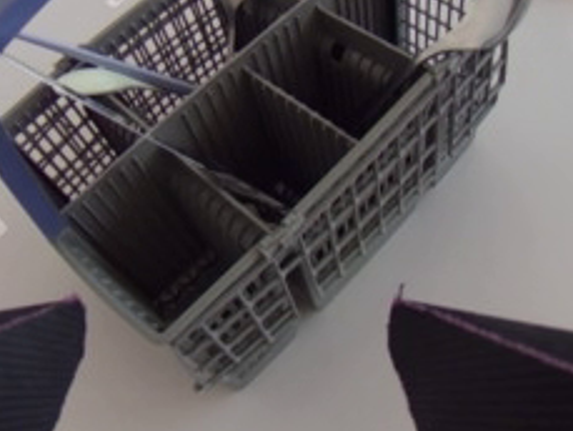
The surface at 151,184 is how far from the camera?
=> Its depth is about 245 mm.
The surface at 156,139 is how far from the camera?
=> Its depth is about 233 mm.
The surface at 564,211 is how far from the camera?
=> Its depth is about 309 mm.
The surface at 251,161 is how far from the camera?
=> Its depth is about 288 mm.
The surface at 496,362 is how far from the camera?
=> Its depth is about 81 mm.
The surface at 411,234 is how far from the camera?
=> Its depth is about 319 mm.
